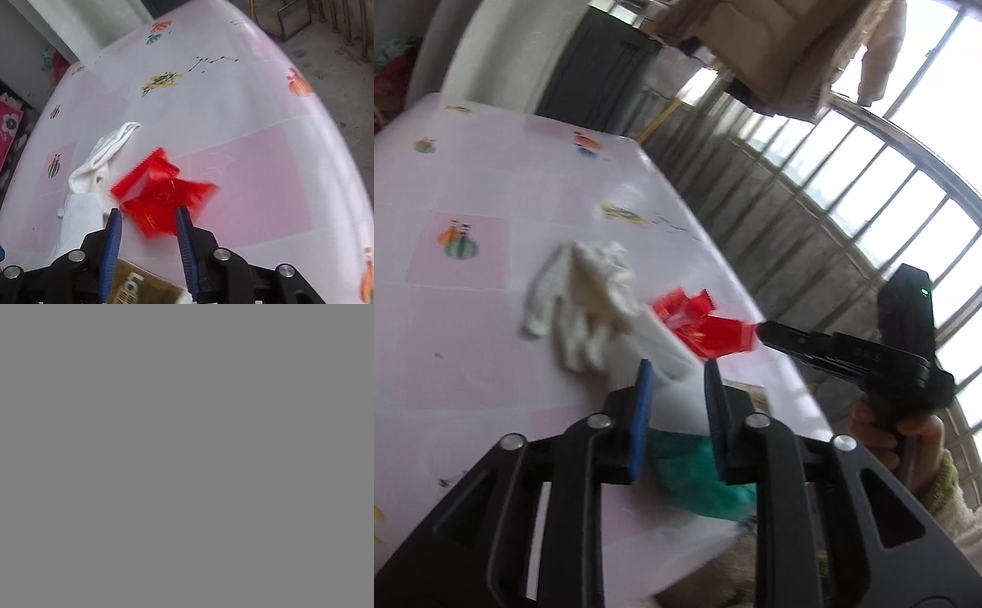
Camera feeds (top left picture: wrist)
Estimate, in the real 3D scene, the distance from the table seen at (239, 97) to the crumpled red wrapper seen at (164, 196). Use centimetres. 13.7
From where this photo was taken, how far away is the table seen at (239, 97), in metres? 0.235
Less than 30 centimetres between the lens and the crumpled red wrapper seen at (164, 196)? Yep
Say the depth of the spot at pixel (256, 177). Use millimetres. 174
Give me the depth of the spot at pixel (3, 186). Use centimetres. 160.9
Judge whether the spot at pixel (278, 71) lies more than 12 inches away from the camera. Nope
